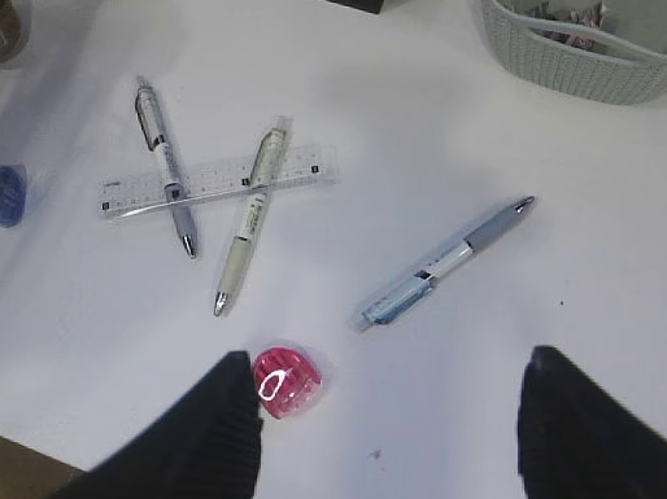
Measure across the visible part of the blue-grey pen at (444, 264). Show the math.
Actual span: about 14.2 cm
Opposite edges: (362, 327), (533, 198)
Apparent span = sqrt((533 - 362)^2 + (327 - 198)^2) = 214 px
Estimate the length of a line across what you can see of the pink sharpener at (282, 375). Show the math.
Actual span: about 4.2 cm
Opposite edges: (266, 351), (303, 406)
Apparent span = sqrt((303 - 266)^2 + (406 - 351)^2) = 66 px
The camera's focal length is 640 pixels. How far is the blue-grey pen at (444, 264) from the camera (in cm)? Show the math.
Depth = focal length * actual span / apparent span = 640 * 14.2 / 214 = 42.5 cm
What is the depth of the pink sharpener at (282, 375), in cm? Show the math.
Depth = focal length * actual span / apparent span = 640 * 4.2 / 66 = 40.7 cm
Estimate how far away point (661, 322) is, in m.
0.403
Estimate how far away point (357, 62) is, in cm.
47.4
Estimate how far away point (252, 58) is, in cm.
48.4
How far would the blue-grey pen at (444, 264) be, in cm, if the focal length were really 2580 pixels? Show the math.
Depth = focal length * actual span / apparent span = 2580 * 14.2 / 214 = 171.2 cm
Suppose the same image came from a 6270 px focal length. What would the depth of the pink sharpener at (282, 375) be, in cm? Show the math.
Depth = focal length * actual span / apparent span = 6270 * 4.2 / 66 = 399.0 cm
